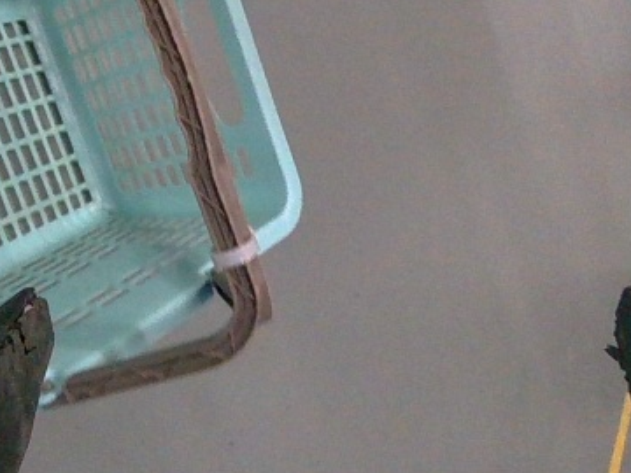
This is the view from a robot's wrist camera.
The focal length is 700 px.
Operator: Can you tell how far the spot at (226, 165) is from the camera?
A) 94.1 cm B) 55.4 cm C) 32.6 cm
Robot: C)
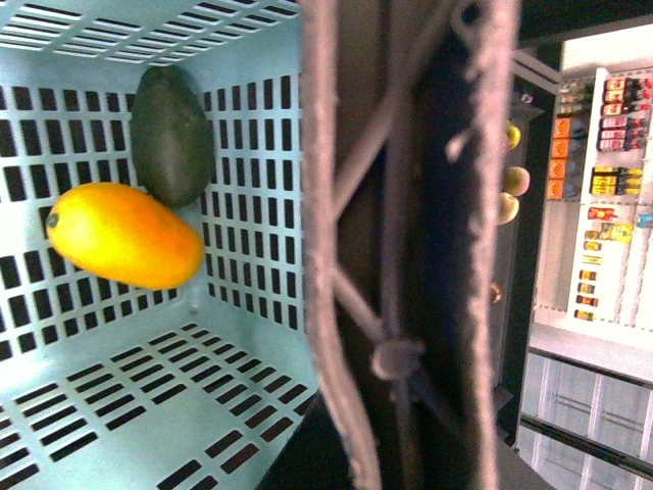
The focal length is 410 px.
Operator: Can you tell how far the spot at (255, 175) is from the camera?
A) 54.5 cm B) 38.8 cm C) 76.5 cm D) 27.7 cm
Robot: D)
